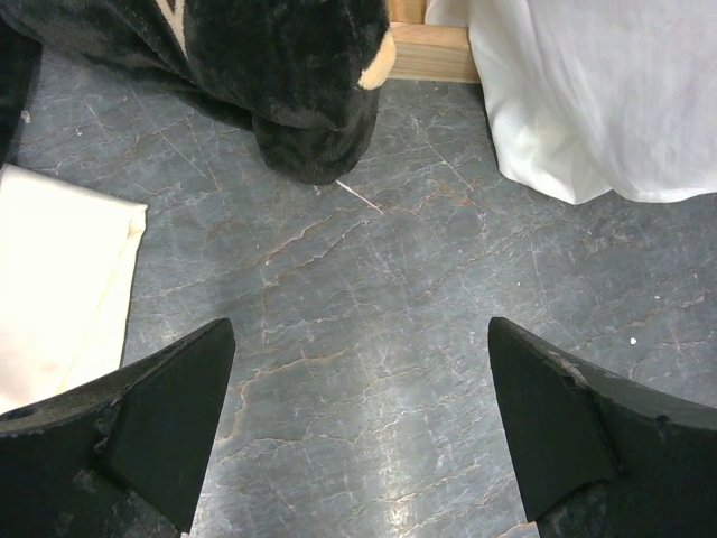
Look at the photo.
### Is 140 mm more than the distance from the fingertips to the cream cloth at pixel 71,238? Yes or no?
no

